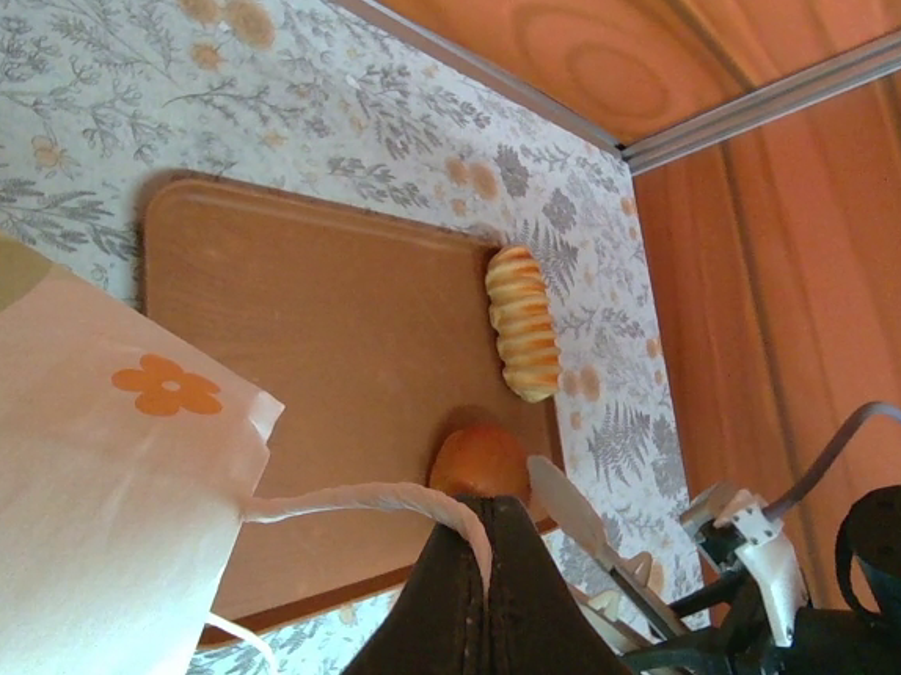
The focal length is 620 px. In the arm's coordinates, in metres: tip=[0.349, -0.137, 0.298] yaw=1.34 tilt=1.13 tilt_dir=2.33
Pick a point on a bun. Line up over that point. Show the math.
Bun: at (481, 463)
Spot straight below the gripper: (0, 551)
Offset right in the picture ≈ 0.289 m
Offset up in the picture ≈ 0.069 m
Picture right, in the arm's axes = (cos(yaw), sin(yaw)) = (cos(1.34), sin(1.34)) = (0.229, 0.973)
Picture up, in the arm's axes = (-sin(yaw), cos(yaw)) = (-0.973, 0.229)
Move = offset right · picture right + offset up · picture up = 0.289 · (0.229, 0.973) + 0.069 · (-0.973, 0.229) = (-0.001, 0.297) m
Goal = tip + move = (0.349, -0.137) + (-0.001, 0.297) = (0.348, 0.160) m
Distance to move = √((-0.001)² + 0.297²) = 0.297 m
Lined up before moving (within 0.02 m)? 0.297 ≥ 0.02, so no
